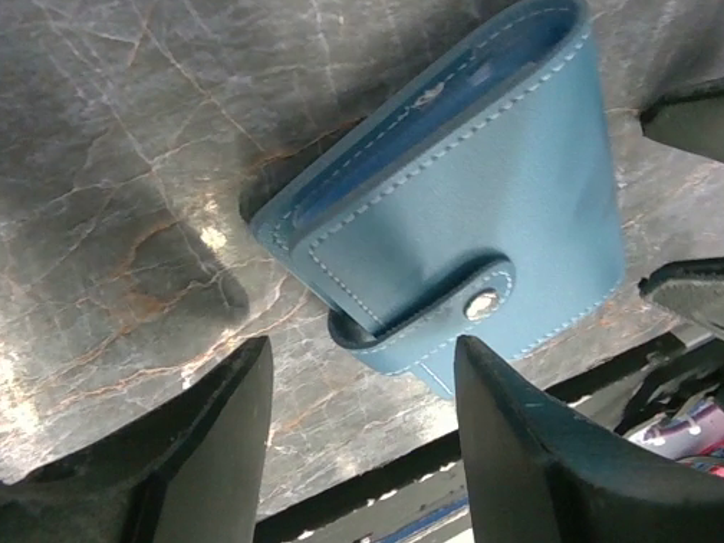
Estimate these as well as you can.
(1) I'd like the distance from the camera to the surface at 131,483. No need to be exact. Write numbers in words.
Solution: sixty-four millimetres
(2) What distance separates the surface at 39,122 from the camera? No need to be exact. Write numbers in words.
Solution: ninety-five millimetres
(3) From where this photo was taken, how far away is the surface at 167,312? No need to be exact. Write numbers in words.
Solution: one hundred thirty-seven millimetres
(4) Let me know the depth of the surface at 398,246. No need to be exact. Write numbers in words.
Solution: one hundred thirty millimetres
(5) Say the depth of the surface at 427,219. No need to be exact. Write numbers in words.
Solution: one hundred twenty-eight millimetres
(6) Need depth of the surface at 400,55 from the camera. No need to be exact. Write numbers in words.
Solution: one hundred nineteen millimetres
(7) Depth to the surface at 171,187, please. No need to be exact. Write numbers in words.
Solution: one hundred fifteen millimetres
